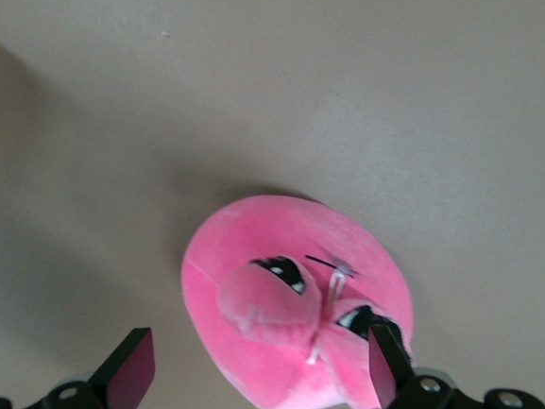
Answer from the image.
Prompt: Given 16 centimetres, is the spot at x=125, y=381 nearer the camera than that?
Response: yes

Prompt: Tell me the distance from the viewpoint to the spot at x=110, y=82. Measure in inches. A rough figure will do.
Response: 13 inches

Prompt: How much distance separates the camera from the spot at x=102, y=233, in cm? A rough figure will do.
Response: 36 centimetres

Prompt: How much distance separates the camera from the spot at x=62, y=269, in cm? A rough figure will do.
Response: 37 centimetres

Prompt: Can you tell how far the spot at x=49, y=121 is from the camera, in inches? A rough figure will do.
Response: 14 inches

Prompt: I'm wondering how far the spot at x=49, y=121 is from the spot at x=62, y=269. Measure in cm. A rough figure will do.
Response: 14 centimetres

